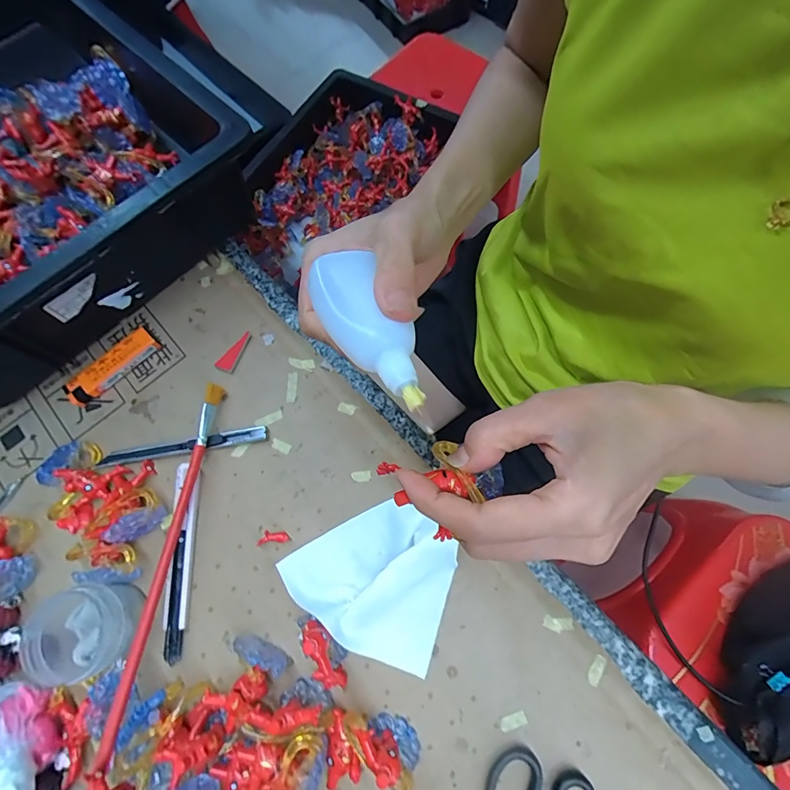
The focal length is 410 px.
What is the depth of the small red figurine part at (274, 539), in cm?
30.2
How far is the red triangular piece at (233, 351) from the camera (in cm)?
35.2
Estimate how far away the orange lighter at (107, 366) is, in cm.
34.5
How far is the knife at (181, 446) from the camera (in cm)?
32.5
